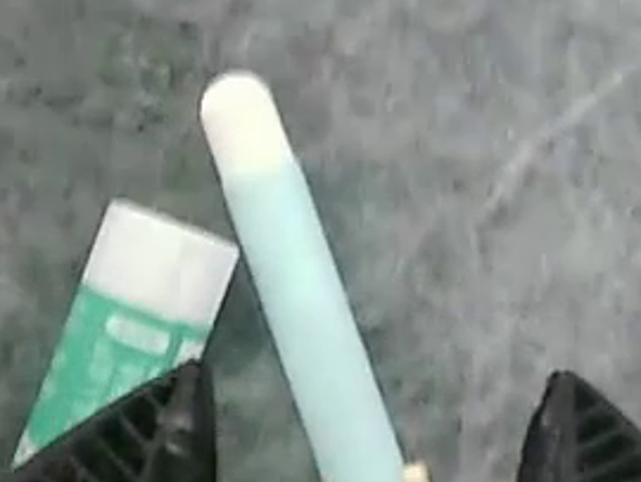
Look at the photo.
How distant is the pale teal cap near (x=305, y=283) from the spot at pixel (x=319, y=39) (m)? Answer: 0.04 metres
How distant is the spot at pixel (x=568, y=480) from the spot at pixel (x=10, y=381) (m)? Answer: 0.09 metres
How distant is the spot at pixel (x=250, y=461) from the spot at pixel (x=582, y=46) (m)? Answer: 0.08 metres
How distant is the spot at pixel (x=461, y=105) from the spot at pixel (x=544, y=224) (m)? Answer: 0.02 metres
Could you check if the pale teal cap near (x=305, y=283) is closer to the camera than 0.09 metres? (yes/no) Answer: no
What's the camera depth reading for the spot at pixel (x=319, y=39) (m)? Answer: 0.17 metres
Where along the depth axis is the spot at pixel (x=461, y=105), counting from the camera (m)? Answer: 0.17 metres
